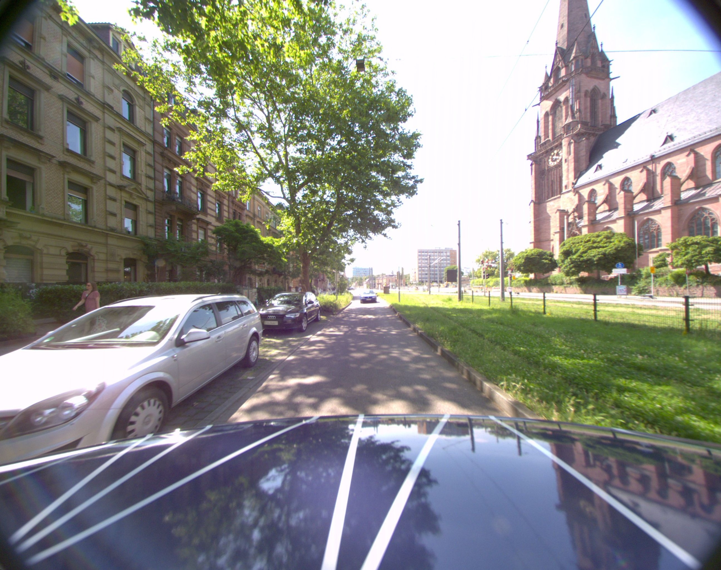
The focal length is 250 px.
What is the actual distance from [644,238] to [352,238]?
4558 centimetres

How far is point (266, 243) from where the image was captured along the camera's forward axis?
2024 centimetres

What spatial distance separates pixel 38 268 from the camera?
1220cm

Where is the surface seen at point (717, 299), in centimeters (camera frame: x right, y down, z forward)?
(2942, 94, 2095)

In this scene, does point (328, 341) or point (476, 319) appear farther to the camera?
point (476, 319)

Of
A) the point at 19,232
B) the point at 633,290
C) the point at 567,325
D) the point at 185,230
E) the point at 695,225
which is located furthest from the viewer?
the point at 695,225

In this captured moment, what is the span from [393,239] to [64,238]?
17.9 metres

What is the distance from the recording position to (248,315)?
17.8 feet

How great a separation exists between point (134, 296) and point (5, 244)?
21.9ft

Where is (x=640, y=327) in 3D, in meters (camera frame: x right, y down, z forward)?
(9.81, 1.40, 8.92)

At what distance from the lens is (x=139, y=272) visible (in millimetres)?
17661

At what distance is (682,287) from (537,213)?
41.7 metres

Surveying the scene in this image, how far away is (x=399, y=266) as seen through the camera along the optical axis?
22.5 metres

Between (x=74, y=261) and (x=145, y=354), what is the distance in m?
17.3

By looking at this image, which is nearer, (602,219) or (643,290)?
(643,290)

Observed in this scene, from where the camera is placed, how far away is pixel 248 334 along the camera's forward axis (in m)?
5.02

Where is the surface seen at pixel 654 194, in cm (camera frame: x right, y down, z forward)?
(4528, -1446, 3916)

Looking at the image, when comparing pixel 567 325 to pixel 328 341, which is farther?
pixel 567 325

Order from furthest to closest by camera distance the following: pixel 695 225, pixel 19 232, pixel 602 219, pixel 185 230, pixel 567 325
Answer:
pixel 602 219
pixel 695 225
pixel 185 230
pixel 19 232
pixel 567 325

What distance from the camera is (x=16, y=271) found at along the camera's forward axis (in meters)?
11.6

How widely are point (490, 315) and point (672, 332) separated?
589 centimetres

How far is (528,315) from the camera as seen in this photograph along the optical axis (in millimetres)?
12693

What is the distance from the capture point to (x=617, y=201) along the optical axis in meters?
43.8
